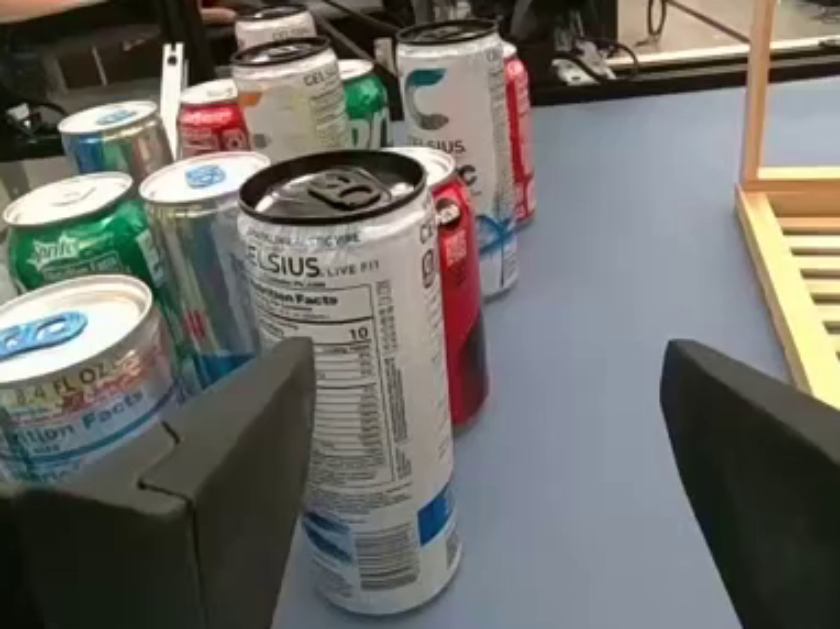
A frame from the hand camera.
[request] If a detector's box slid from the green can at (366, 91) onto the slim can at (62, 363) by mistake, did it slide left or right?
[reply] left
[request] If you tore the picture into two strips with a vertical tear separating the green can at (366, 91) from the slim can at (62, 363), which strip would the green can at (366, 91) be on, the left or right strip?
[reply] right
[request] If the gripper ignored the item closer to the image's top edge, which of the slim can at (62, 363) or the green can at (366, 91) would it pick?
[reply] the slim can
